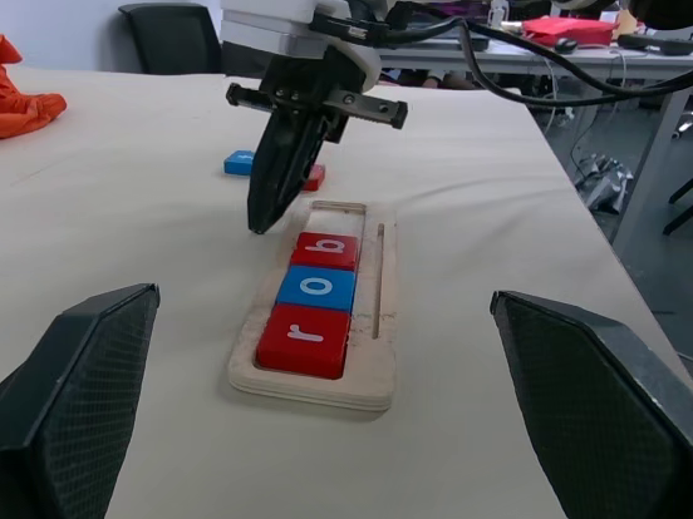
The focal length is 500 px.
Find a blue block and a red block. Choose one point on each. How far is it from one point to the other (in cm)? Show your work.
Blue block: pixel (309, 286), depth ≈ 21.1 cm
Red block: pixel (304, 340), depth ≈ 17.9 cm
Difference across the image ≈ 1.9 cm
Depth difference = 21.1 − 17.9 = 3.2 cm
Straight-line distance = √(difference across the image² + depth difference²) = √(1.9² + 3.2²) = 3.7 cm
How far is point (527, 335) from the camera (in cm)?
8.9
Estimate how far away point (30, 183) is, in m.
0.353
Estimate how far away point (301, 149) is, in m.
0.257
